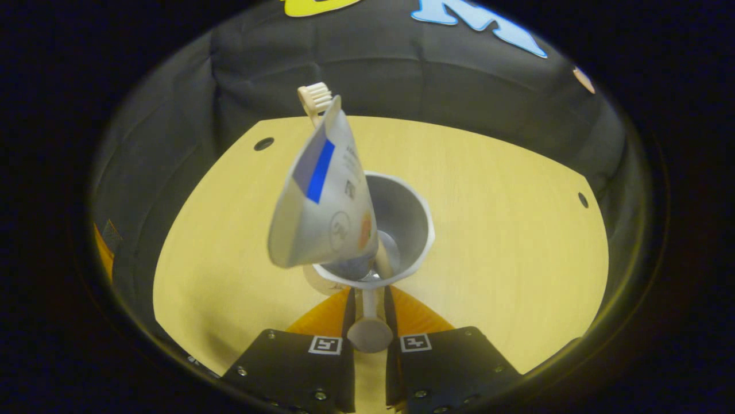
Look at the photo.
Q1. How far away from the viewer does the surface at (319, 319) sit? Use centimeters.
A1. 8.5

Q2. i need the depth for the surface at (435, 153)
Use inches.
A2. 12.1

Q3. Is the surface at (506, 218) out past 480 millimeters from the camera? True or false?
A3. False

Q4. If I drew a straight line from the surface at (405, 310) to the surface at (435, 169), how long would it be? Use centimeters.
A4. 25.5

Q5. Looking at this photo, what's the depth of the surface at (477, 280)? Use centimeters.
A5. 18.3

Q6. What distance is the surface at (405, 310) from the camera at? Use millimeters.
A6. 96

